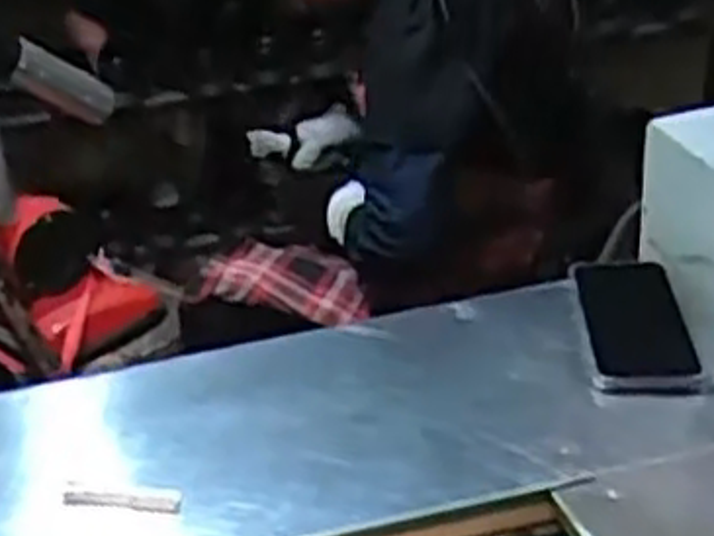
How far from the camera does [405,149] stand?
4.917ft

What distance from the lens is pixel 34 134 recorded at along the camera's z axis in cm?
247.4

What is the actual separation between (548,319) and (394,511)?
0.252 m

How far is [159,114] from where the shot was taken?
257.3cm

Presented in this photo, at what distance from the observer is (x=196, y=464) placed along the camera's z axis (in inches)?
35.27

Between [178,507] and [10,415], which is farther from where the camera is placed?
[10,415]

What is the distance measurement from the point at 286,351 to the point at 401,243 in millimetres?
525

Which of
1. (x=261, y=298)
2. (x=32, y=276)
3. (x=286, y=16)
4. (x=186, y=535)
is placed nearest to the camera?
(x=186, y=535)

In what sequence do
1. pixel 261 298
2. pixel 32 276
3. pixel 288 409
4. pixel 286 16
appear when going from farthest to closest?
1. pixel 286 16
2. pixel 32 276
3. pixel 261 298
4. pixel 288 409

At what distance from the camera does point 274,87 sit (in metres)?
2.537

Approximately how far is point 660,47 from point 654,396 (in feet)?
5.331

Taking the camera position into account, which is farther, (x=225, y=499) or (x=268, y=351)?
(x=268, y=351)

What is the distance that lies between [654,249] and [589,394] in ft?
1.031

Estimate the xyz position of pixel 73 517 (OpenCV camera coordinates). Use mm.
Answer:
(-196, 173, 861)

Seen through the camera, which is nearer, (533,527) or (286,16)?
(533,527)

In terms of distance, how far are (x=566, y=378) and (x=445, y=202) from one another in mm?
577

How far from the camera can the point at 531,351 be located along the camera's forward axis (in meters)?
1.002

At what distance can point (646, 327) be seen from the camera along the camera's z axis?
1.013m

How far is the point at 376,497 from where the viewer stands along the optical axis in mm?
852

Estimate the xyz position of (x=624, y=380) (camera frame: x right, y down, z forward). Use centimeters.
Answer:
(19.5, 8.2, 95.6)

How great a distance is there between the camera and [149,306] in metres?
1.954

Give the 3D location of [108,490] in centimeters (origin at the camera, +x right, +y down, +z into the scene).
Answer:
(-17.5, 15.6, 87.6)

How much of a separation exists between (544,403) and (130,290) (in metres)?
1.114
